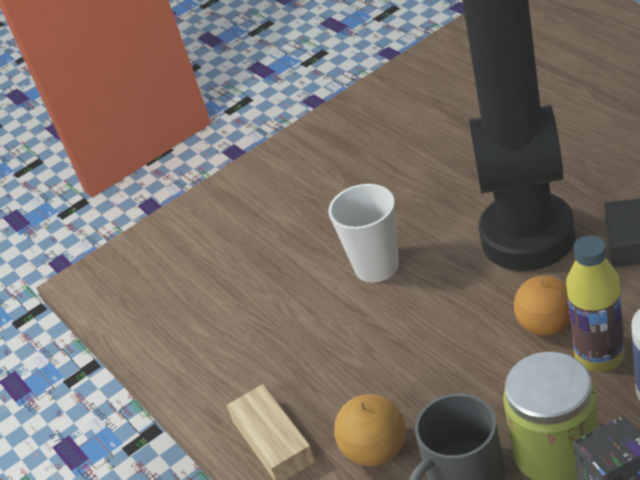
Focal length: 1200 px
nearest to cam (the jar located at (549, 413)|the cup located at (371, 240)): The jar.
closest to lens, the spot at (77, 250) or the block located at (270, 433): The block located at (270, 433).
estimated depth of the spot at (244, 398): 4 feet.
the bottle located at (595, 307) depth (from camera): 4 feet.
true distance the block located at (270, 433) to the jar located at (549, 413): 1 foot.
